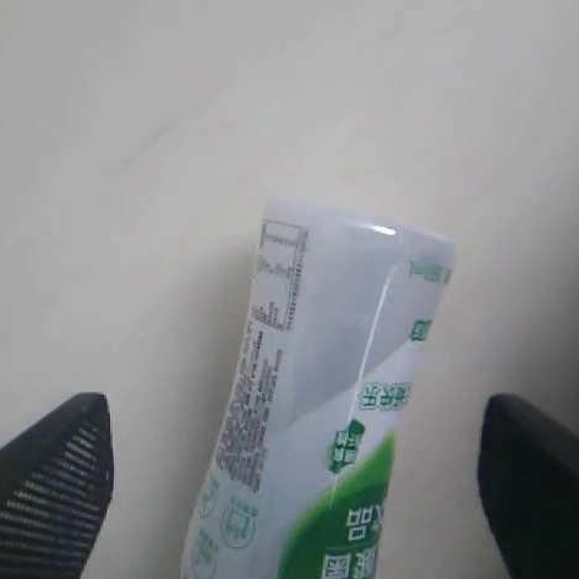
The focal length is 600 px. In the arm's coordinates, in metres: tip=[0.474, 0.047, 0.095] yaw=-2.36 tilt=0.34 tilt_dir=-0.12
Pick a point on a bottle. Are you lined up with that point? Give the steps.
Bottle: at (321, 369)
Where the gripper would land: (335, 372)
Gap right in the image ≈ -0.004 m
Gap up in the image ≈ 0.001 m
Image right, in the arm's axes = (cos(yaw), sin(yaw)) = (cos(-2.36), sin(-2.36)) = (-0.710, -0.704)
Image up, in the arm's axes = (-sin(yaw), cos(yaw)) = (0.704, -0.710)
Move = gap right × image right + gap up × image up = -0.004 × (-0.710, -0.704) + 0.001 × (0.704, -0.710) = (0.004, 0.002) m
Goal = tip + move = (0.474, 0.047) + (0.004, 0.002) = (0.478, 0.049) m
Distance to move = √(0.004² + 0.002²) = 0.004 m
Lined up (within 0.02 m)? 0.004 < 0.02, so yes
